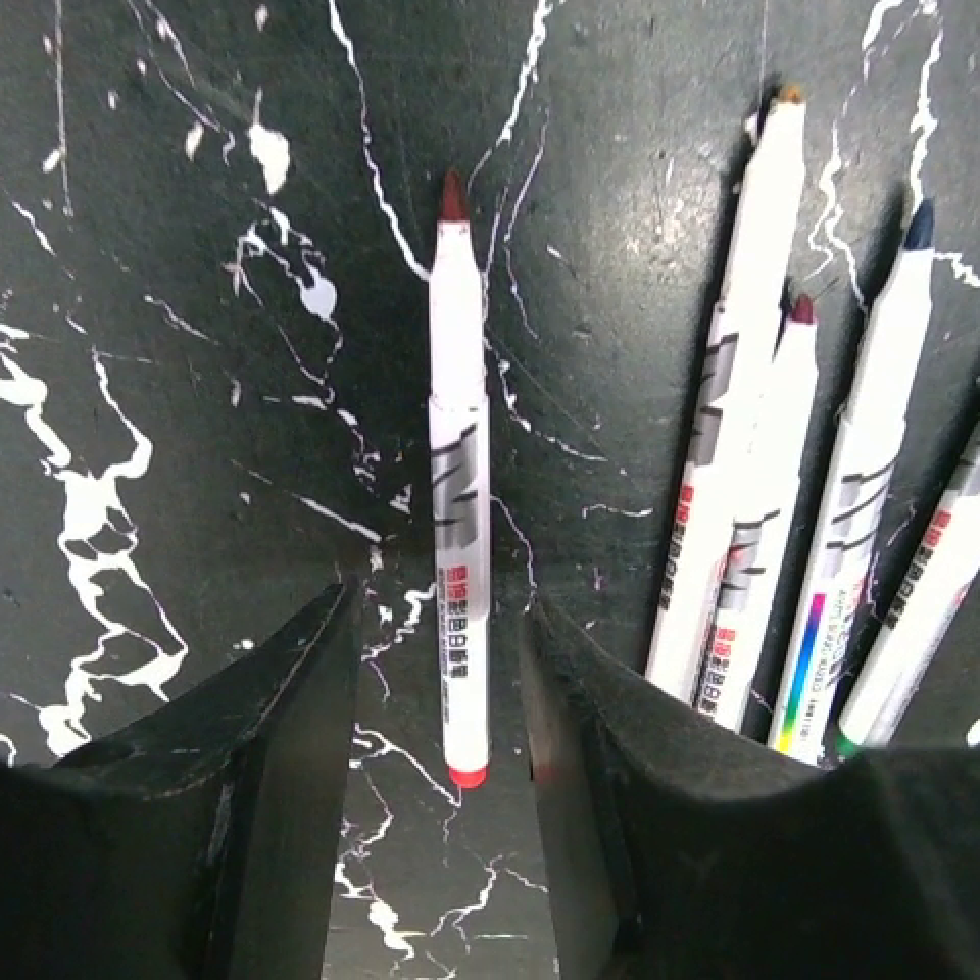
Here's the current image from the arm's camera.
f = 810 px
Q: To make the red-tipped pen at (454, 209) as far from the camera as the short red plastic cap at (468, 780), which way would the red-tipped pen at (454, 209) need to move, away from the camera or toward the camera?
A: Away from the camera.
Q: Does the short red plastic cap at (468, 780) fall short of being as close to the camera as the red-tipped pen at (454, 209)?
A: Yes.
